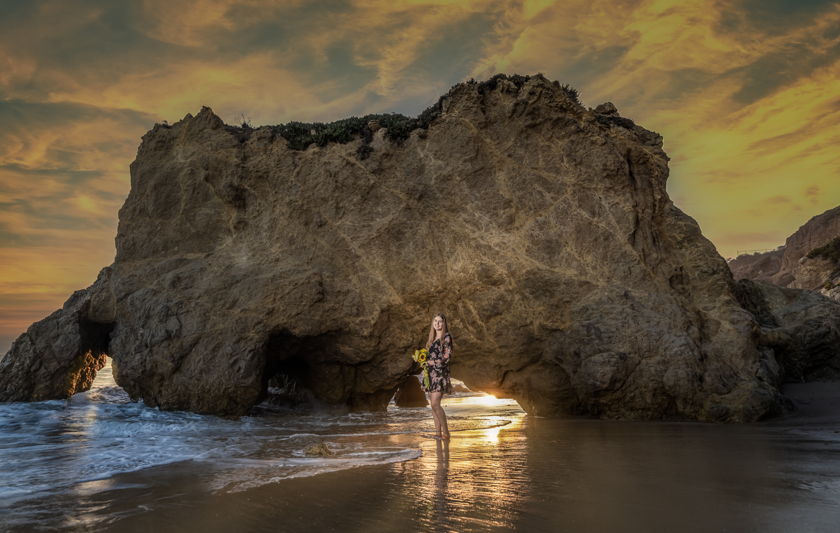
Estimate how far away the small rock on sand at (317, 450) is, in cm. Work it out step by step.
Edge pixels: (304, 453), (331, 450)
Actual size ≈ 30.9 cm
Size in pixels = √((331 - 304)² + (453 - 450)²) = 27 px
Focal length ≈ 480 px
Depth = focal length × actual size / size in pixels = 480 × 30.9 / 27 = 549.3 cm
